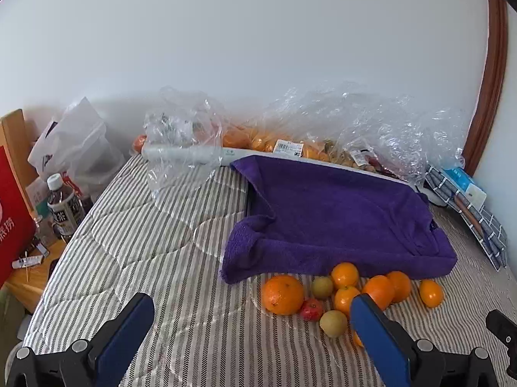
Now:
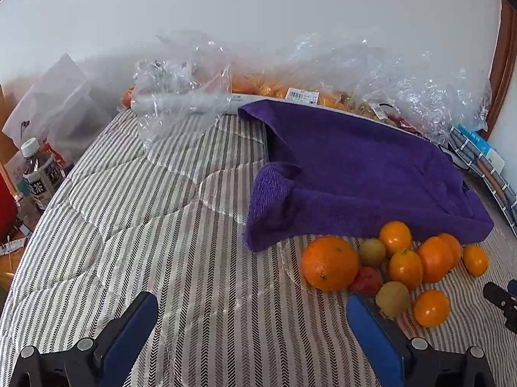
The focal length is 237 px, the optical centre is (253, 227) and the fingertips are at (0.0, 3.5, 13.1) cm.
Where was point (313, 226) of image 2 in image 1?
[277, 266]
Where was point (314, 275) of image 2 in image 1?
[268, 303]
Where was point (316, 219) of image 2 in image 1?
[280, 261]
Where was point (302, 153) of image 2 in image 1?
[283, 204]
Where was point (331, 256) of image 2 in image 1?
[281, 290]
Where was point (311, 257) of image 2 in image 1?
[267, 289]
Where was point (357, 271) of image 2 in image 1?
[302, 301]
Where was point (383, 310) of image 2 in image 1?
[326, 331]
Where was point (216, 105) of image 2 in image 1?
[212, 160]
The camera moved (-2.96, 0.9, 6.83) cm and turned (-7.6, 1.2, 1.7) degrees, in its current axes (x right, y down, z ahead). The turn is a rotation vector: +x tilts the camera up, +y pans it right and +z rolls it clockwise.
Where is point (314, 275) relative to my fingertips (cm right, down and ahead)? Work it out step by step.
Same point in image 1: (268, 303)
Lens distortion: small
With the camera's turn undone = (268, 303) rotated by (7.6, -1.2, -1.7) degrees = (264, 269)
Shift in x = 264 − 314 = -50 px
Pixels from centre = 264 − 253 = 11 px
Depth = (focal length × move right − pixels from centre × move ahead) ÷ shift = (237 × (-2.96) − 11 × 6.83) ÷ (-50) = (-701.52 − 75.13) ÷ (-50) = -776.65 ÷ (-50) = 15.5 cm
Right of the camera ≈ 4.2 cm
Down from the camera ≈ 3.3 cm
From the fingertips = (right, down, depth) − fingertips = (4.2, 3.3, 15.5) − (0.0, 3.5, 13.1) = (4.2, -0.2, 2.4) cm
Would the fingertips close on that exact spot? no
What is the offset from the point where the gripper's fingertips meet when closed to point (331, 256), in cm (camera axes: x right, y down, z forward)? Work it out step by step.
Same point in image 1: (281, 290)
Lens distortion: small
With the camera's turn undone = (281, 290) rotated by (7.6, -1.2, -1.7) degrees = (277, 256)
Shift in x = 277 − 331 = -54 px
Pixels from centre = 277 − 253 = 24 px
Depth = (focal length × move right − pixels from centre × move ahead) ÷ shift = (237 × (-2.96) − 24 × 6.83) ÷ (-54) = (-701.52 − 163.92) ÷ (-54) = -865.44 ÷ (-54) = 16.0 cm
Right of the camera ≈ 5.6 cm
Down from the camera ≈ 2.1 cm
From the fingertips = (right, down, depth) − fingertips = (5.6, 2.1, 16.0) − (0.0, 3.5, 13.1) = (5.6, -1.4, 2.9) cm
Would the fingertips close on that exact spot? no
